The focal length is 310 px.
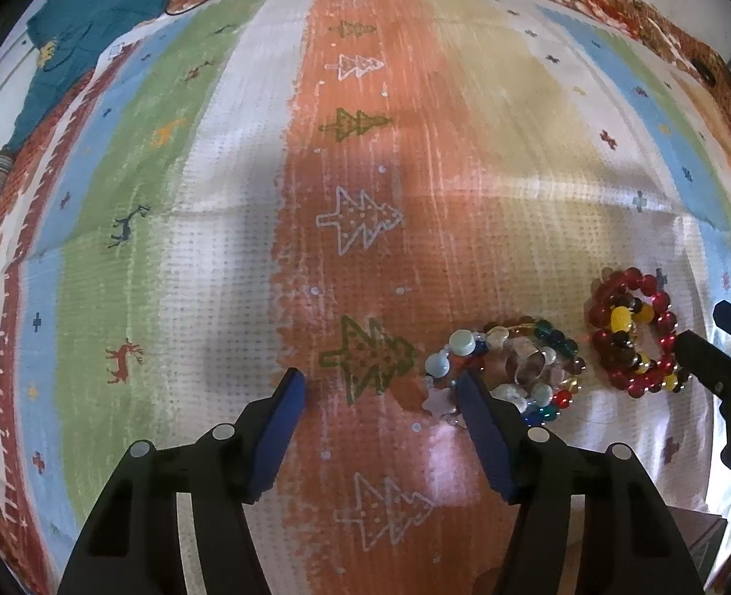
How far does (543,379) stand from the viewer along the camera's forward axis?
0.401ft

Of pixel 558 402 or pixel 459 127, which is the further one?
pixel 459 127

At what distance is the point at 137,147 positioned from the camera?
164mm

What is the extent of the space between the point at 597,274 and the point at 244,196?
0.197m

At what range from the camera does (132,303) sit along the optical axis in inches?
5.23

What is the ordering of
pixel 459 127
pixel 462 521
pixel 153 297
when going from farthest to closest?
pixel 459 127, pixel 153 297, pixel 462 521

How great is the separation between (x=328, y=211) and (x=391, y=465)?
0.120 meters

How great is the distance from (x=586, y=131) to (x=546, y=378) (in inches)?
7.14

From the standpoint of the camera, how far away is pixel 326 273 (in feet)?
0.452

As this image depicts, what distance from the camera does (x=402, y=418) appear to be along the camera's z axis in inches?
4.71

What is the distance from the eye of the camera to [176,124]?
0.166 meters

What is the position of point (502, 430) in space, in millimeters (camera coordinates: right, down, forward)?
(38, 38, 74)

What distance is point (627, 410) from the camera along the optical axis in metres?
0.114

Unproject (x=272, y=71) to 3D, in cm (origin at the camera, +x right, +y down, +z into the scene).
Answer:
(-7.2, -16.9, 17.6)

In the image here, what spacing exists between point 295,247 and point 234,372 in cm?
6.4

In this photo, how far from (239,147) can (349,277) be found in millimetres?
108

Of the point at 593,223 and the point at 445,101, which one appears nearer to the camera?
the point at 593,223

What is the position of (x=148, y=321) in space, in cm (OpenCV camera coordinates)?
(-11.4, 1.2, 13.0)

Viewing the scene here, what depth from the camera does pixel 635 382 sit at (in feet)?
0.362

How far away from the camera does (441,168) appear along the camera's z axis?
150 mm

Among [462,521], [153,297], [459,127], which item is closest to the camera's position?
[462,521]

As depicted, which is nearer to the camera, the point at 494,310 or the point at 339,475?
the point at 339,475

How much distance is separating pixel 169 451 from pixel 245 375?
59 millimetres
